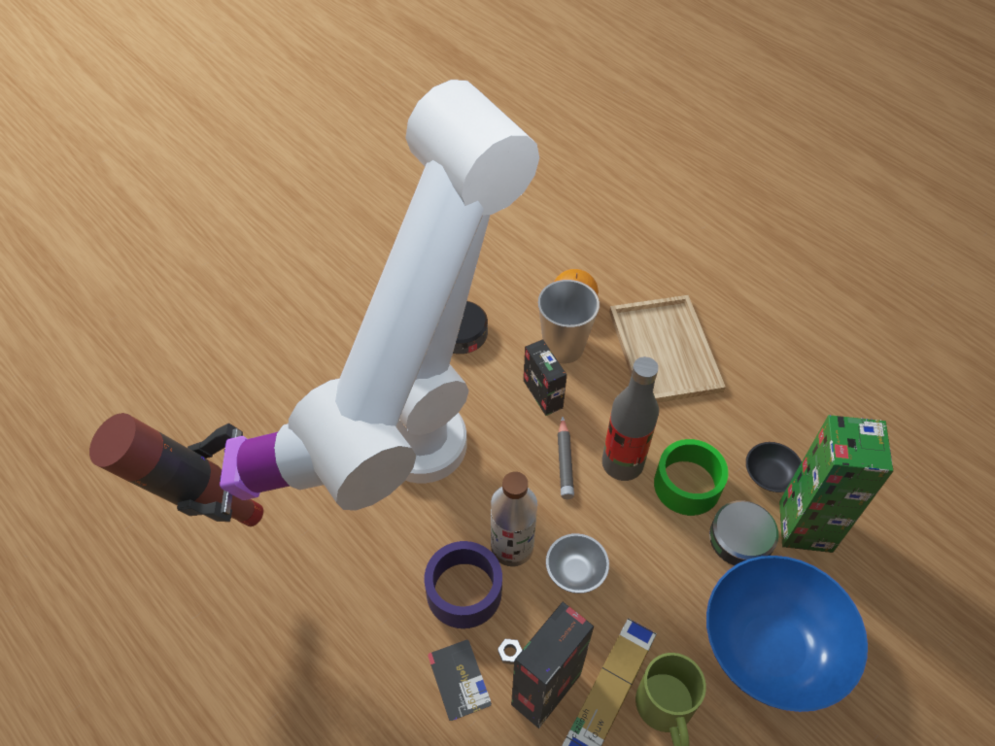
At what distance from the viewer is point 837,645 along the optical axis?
111.0cm

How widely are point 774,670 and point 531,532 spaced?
0.339m

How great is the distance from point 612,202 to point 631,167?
0.098m

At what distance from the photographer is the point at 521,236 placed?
153.3cm

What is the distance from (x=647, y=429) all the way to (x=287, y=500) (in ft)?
1.632

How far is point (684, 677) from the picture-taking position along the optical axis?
1.086m

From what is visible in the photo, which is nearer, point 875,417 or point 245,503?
point 245,503

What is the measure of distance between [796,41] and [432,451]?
121.6cm

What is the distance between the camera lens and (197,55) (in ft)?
5.947

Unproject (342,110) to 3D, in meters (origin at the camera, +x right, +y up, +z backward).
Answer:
(-0.293, 0.498, -1.719)

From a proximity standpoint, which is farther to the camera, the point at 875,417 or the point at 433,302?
the point at 875,417

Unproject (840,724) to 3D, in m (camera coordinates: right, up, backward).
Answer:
(0.407, -0.417, -1.078)

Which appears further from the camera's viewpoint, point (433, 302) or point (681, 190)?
point (681, 190)

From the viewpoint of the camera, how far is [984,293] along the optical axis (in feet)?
4.813

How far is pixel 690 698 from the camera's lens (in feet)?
3.575

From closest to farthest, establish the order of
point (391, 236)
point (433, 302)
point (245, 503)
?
point (433, 302) → point (245, 503) → point (391, 236)

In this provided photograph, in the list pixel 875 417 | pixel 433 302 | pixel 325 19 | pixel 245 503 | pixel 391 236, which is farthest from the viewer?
pixel 325 19

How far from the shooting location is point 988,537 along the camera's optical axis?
121.9 centimetres

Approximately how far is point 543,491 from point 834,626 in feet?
1.329

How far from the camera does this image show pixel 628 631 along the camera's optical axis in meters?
1.104

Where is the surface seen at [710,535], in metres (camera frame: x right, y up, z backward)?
(0.283, -0.216, -1.204)

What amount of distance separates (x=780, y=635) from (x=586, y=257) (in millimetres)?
671

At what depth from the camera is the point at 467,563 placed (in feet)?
3.904
